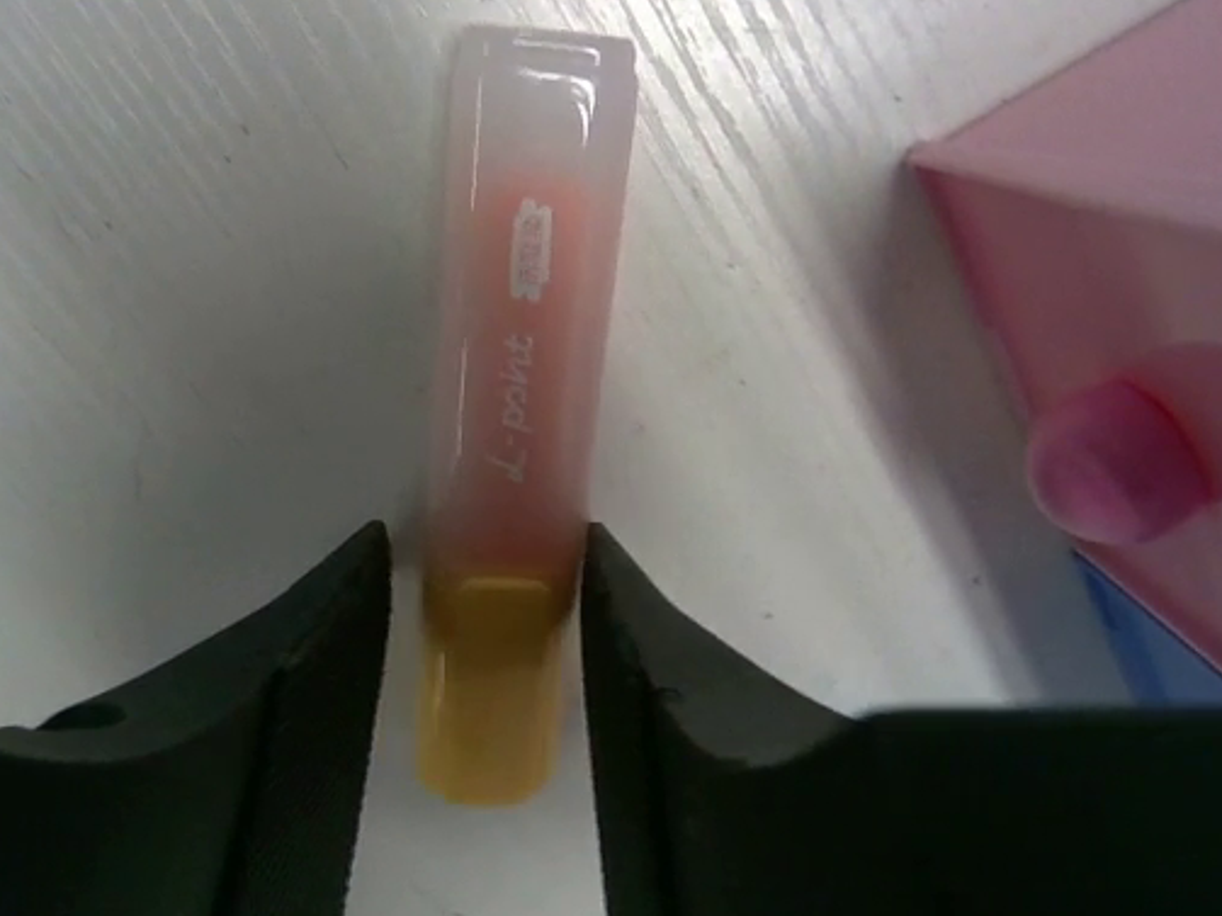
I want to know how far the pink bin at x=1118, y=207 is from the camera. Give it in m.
I'd say 0.091 m.
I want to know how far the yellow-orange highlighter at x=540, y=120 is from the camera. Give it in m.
I'd say 0.126 m.
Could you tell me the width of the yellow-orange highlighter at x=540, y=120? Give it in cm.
My estimate is 2.3 cm.
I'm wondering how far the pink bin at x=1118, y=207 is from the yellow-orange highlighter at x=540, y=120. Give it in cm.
Close to 6.8 cm.
